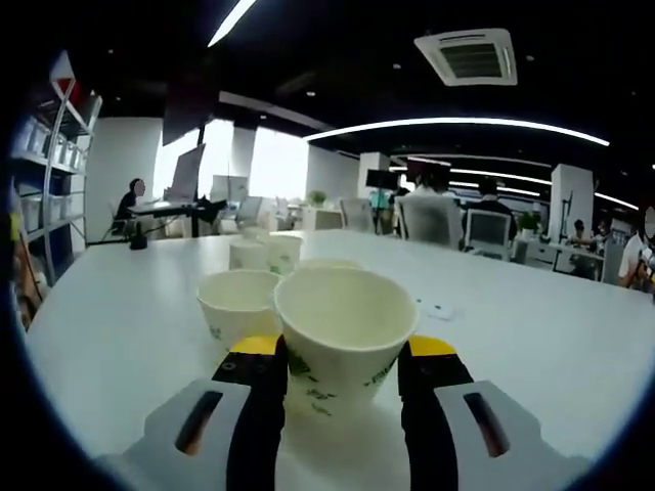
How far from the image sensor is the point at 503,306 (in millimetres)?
290

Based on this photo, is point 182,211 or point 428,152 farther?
point 428,152

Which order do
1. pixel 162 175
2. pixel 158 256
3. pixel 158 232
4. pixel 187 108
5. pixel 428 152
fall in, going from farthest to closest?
pixel 428 152, pixel 162 175, pixel 158 232, pixel 187 108, pixel 158 256

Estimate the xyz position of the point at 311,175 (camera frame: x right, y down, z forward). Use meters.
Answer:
(-0.730, -1.739, 5.672)

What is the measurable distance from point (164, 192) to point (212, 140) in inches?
82.31

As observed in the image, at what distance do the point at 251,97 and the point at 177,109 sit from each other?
3.39 metres

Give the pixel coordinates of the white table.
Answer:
(532, 348)

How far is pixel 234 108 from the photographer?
12.131 ft

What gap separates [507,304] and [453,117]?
410.3 centimetres

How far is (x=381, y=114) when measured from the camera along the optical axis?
377.5 cm

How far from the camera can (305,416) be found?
10.9cm

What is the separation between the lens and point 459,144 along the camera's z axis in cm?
430.1

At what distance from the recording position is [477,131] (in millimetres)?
3373

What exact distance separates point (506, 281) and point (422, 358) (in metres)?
0.51

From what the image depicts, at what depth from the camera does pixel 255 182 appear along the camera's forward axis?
15.743ft

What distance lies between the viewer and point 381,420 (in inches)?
4.46

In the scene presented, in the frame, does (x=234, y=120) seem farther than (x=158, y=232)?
Yes

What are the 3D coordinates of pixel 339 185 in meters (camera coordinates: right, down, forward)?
(0.019, -1.563, 6.156)
